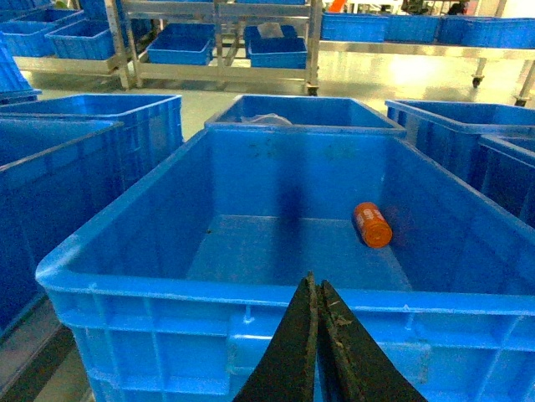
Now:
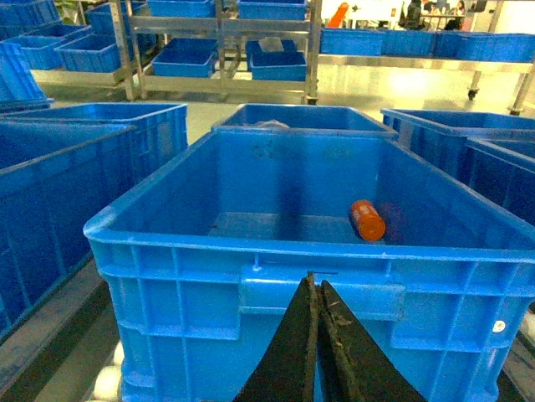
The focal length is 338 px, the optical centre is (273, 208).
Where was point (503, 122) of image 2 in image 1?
[514, 115]
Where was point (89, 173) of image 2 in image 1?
[69, 178]
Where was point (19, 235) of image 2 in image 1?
out of view
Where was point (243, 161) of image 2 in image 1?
[239, 160]
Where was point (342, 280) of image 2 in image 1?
hidden
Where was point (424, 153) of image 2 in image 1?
[432, 151]
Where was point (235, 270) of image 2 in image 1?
[222, 318]
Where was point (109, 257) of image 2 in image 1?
[69, 302]
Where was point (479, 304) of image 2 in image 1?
[517, 357]
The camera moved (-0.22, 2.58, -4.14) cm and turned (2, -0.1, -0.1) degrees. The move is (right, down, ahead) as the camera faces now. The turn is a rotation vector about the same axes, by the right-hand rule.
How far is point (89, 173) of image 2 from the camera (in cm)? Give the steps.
Match in image 1: (69, 178)
Lens distortion: small
Without the rotation = (69, 178) rotated by (-2, 0.1, 0.1) degrees = (70, 190)
Disparity in x = 70 - 89 = -19 px
Pixels from centre = 70 - 273 = -203 px
Depth = (focal length * move right - pixels from centre * move ahead) / disparity = (338 * (-0.22) - (-203) * (-4.14)) / (-19) = (-74.36 - 840.42) / (-19) = -914.78 / (-19) = 48.1 cm
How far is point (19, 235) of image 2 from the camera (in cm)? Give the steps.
Match in image 1: out of view, so can't triangulate
Estimated depth: about 35.9 cm
